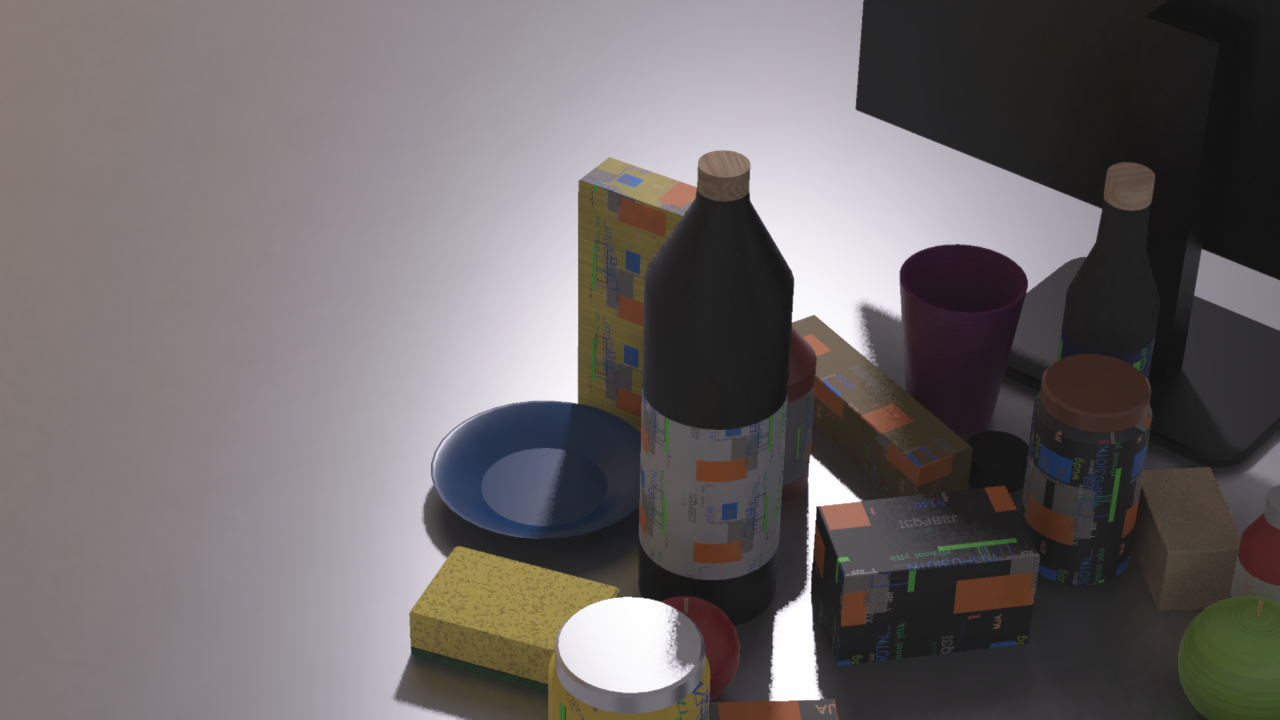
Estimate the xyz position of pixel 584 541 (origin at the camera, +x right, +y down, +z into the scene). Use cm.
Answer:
(-3.6, 11.8, 170.4)

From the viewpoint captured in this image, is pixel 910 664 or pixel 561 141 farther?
pixel 561 141

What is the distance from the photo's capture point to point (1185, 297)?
1.81 metres

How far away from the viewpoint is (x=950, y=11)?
185.0 cm

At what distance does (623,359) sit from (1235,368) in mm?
441

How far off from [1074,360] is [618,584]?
32.0 cm

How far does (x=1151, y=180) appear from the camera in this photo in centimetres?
163.9

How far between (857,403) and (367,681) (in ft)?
1.29

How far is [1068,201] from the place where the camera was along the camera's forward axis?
2.06 m

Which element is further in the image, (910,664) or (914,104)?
(914,104)

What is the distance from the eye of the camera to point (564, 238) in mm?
2002

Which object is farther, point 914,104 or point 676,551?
point 914,104

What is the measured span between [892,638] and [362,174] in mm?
679

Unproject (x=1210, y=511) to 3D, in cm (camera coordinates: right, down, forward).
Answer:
(36.1, 9.6, 166.2)

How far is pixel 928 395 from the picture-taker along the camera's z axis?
1788 millimetres

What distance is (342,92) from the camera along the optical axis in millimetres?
2180

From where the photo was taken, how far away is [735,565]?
1609 millimetres
